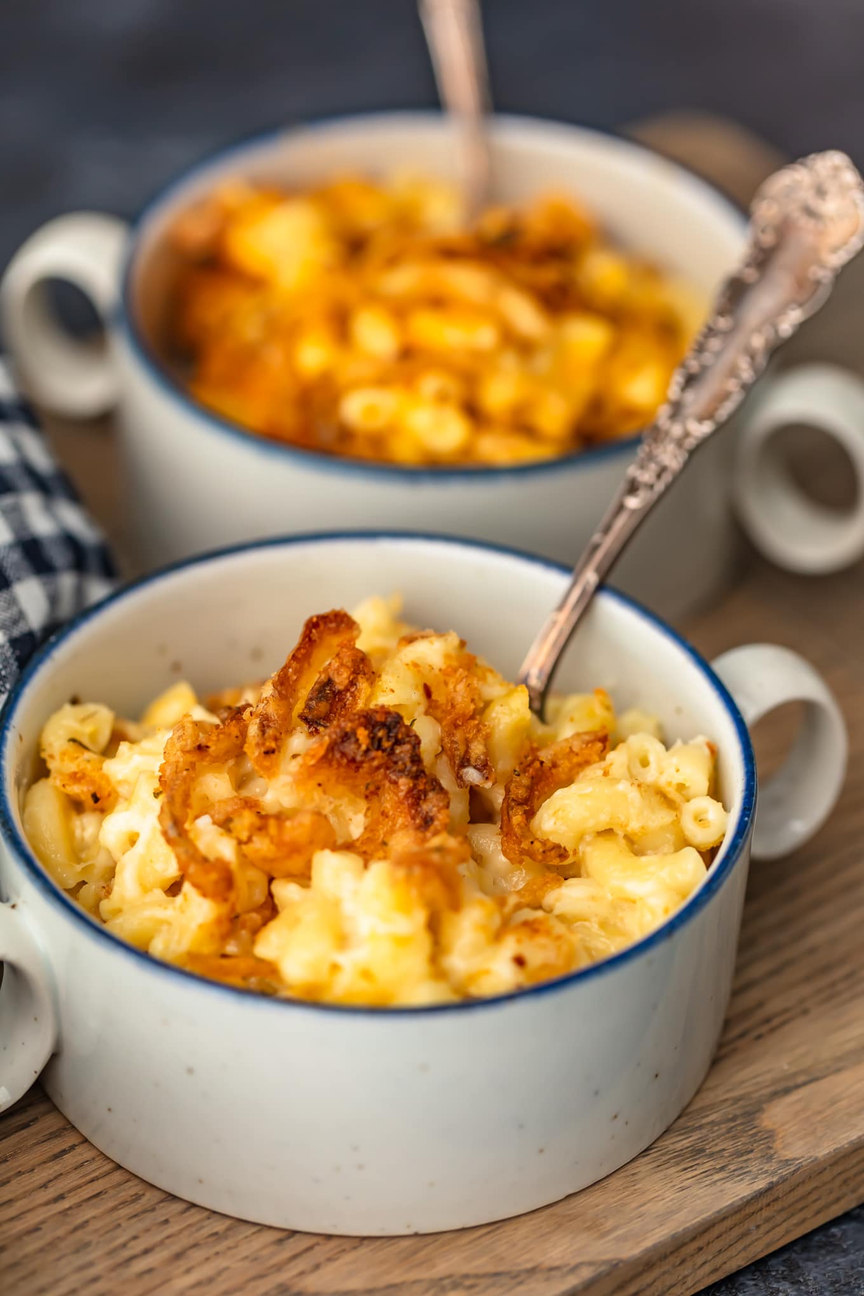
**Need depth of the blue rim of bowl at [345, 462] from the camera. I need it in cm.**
Approximately 43.7 centimeters.

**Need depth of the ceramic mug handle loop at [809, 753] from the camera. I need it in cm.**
Approximately 41.3 centimeters.

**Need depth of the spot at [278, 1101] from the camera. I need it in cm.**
Approximately 33.8 centimeters.

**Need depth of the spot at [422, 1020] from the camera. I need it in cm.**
Approximately 32.8 centimeters.

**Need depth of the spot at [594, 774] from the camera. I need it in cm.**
Approximately 37.5 centimeters.

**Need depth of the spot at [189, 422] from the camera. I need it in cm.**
Approximately 45.2 centimeters.

